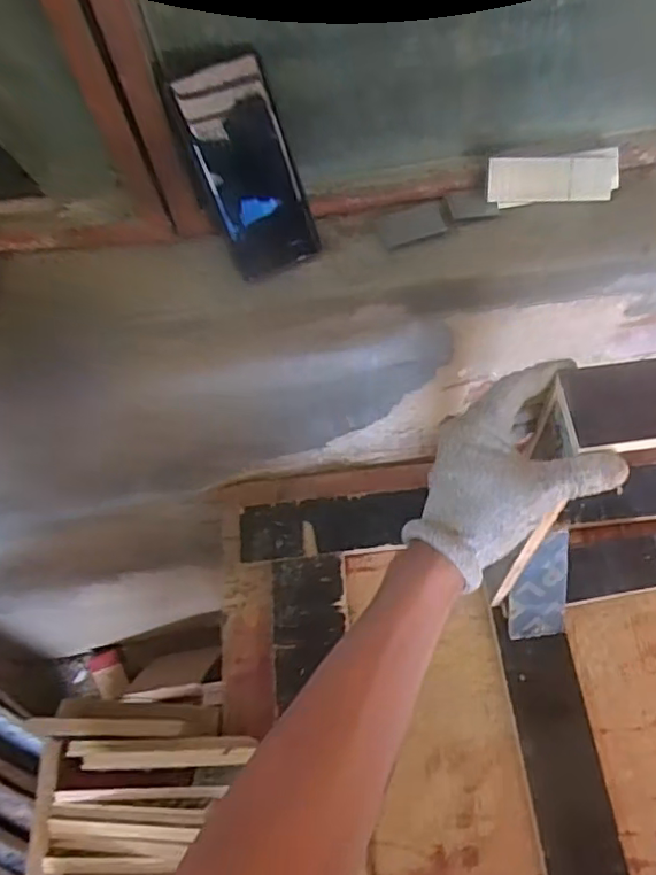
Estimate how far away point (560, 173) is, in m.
0.60
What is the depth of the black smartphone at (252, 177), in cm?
52.9
